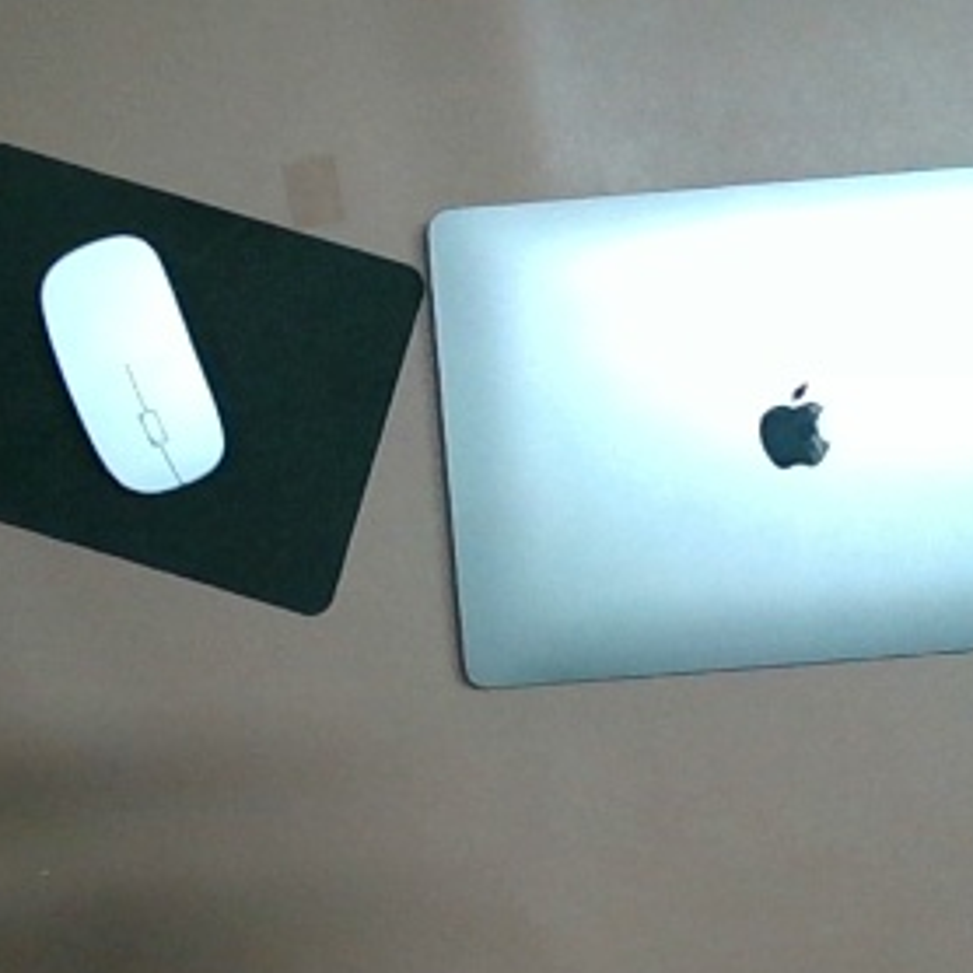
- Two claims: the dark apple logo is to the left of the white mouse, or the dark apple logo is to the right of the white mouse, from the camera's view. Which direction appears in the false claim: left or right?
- Left.
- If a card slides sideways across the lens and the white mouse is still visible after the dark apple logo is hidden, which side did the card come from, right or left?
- Right.
